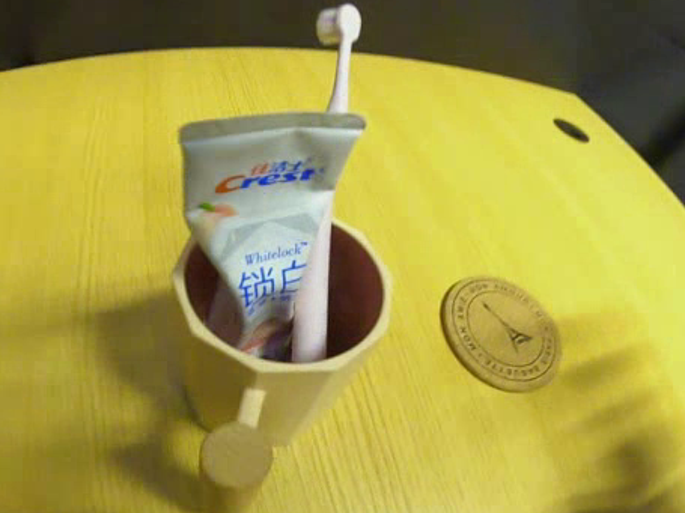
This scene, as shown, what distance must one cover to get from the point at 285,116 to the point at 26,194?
0.260 meters

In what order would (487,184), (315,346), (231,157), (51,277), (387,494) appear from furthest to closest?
(487,184)
(51,277)
(387,494)
(315,346)
(231,157)

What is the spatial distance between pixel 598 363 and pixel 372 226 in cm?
19.5

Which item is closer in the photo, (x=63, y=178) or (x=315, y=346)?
(x=315, y=346)

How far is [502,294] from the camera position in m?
0.321

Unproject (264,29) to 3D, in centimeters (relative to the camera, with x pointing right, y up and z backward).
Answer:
(-7.3, 28.5, -46.6)

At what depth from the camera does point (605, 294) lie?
36.2 centimetres

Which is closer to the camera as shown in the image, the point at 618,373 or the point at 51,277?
the point at 51,277

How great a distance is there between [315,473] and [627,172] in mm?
595

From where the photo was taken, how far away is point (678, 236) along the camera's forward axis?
19.80 inches

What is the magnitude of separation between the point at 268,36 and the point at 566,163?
1.175ft

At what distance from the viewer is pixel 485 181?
1.374ft

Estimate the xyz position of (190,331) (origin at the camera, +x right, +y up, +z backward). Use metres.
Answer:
(-0.046, -0.025, -0.139)

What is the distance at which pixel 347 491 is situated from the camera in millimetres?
200

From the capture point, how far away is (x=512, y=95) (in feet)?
1.970

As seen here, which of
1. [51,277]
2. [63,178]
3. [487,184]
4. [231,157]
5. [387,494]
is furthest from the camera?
[487,184]

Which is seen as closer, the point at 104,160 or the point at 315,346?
the point at 315,346

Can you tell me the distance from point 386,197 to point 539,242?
0.135m

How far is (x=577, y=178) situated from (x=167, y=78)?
0.435 m

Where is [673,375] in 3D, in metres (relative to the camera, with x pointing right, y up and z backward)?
(0.279, -0.090, -0.321)

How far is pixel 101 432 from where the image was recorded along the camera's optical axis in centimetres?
18.9

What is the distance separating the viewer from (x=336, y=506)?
0.194 meters

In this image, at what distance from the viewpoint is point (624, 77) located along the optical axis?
596mm
